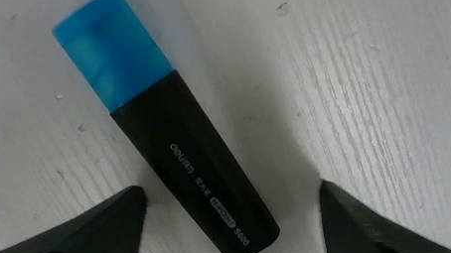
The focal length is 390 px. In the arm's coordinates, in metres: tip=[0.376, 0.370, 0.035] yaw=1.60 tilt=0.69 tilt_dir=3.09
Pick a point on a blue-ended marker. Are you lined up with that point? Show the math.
Blue-ended marker: at (145, 94)
Spot straight below the gripper: (231, 192)
Gap right in the picture ≈ -0.028 m
Gap up in the picture ≈ 0.039 m
Picture right, in the arm's axes = (cos(yaw), sin(yaw)) = (cos(1.60), sin(1.60)) = (-0.029, 1.000)
Picture up, in the arm's axes = (-sin(yaw), cos(yaw)) = (-1.000, -0.029)
Move = gap right × picture right + gap up × picture up = -0.028 × (-0.029, 1.000) + 0.039 × (-1.000, -0.029) = (-0.038, -0.029) m
New position = tip + move = (0.376, 0.370) + (-0.038, -0.029) = (0.338, 0.341) m
Length of the move = √((-0.038)² + (-0.029)²) = 0.048 m
Lined up (within 0.02 m)? 0.048 ≥ 0.02, so no
